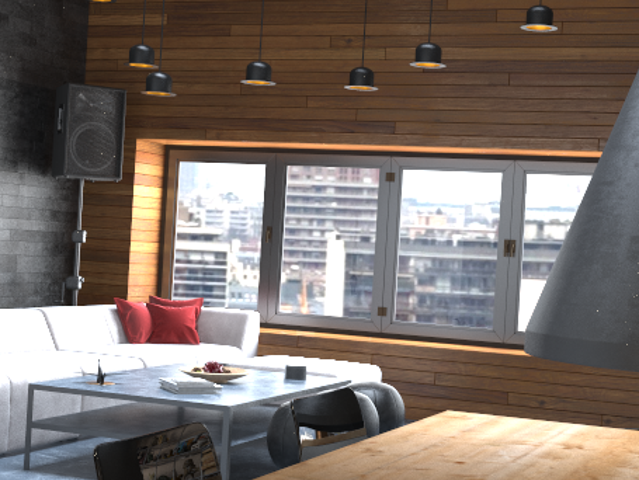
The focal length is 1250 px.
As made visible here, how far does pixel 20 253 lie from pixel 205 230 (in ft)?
4.99

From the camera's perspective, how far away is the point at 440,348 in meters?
8.82

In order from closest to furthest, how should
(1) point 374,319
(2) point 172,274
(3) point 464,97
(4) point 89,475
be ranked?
(4) point 89,475
(3) point 464,97
(1) point 374,319
(2) point 172,274

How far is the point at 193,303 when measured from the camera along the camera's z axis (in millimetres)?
9277

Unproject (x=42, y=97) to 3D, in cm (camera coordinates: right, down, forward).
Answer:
(-209, -108, 949)

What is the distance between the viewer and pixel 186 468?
248cm

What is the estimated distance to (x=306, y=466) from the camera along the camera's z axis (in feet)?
8.80

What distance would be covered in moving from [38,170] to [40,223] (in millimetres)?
405

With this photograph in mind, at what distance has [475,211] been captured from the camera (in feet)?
30.3

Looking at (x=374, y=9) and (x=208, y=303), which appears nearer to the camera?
(x=374, y=9)

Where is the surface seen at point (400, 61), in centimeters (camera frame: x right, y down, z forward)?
(59, -129, 899)

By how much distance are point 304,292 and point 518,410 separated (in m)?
2.04

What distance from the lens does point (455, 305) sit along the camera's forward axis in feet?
30.4

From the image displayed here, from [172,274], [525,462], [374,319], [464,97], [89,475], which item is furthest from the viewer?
[172,274]

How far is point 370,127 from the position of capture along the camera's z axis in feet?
29.7

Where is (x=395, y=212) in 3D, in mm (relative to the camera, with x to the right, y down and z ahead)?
(577, -207, 9449)

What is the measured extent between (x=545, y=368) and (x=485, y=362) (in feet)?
1.41

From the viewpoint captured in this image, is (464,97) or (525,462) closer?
(525,462)

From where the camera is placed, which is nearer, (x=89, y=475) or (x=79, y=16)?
(x=89, y=475)

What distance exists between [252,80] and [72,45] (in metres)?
2.90

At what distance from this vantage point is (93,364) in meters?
7.31

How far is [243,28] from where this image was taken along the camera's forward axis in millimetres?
9474

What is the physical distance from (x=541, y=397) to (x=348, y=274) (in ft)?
6.16
